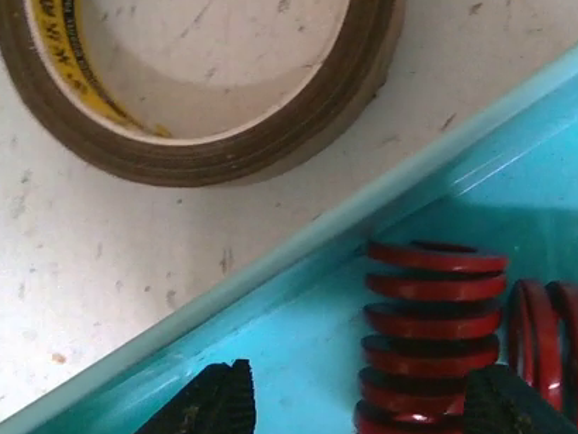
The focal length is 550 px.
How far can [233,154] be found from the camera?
0.12 metres

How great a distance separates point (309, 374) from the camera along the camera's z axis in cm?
14.0

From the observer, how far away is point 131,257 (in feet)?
0.50

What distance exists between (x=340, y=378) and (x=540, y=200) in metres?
0.07

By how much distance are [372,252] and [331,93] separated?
3.5 cm

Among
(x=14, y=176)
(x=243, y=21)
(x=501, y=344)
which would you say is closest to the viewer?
(x=501, y=344)

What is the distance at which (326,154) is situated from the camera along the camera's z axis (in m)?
0.14

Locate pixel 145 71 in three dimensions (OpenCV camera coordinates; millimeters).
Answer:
(-37, -38, 149)

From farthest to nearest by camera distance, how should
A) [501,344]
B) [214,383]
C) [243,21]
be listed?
[243,21] → [501,344] → [214,383]

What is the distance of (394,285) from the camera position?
0.11m

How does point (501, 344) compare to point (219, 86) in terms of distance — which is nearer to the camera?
point (501, 344)

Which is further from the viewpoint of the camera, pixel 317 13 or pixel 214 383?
pixel 317 13

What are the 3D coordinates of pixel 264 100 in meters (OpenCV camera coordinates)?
(-0.006, -0.029, 0.141)

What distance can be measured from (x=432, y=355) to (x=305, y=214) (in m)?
0.05

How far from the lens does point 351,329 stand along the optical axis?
0.446 feet

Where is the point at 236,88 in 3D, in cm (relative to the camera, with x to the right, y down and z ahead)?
(-1.3, -3.3, 14.3)

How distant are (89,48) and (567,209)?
0.424 feet

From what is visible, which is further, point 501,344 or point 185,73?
point 185,73

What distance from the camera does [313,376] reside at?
13.9cm

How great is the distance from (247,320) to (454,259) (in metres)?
0.06

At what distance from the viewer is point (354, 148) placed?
135 mm

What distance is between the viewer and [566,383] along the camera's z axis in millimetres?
104
